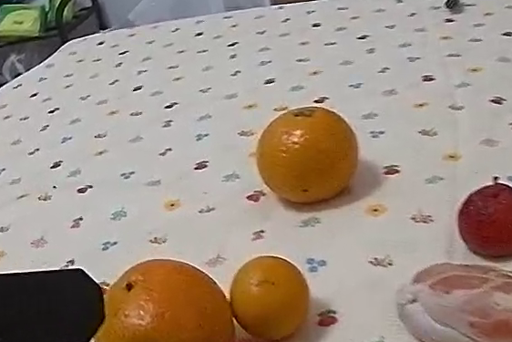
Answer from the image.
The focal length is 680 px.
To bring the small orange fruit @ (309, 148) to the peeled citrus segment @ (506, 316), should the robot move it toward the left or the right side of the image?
right
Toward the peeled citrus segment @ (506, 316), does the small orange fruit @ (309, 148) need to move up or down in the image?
down
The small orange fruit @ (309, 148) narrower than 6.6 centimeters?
Yep.
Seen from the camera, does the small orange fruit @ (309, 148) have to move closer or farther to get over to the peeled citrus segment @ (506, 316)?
closer
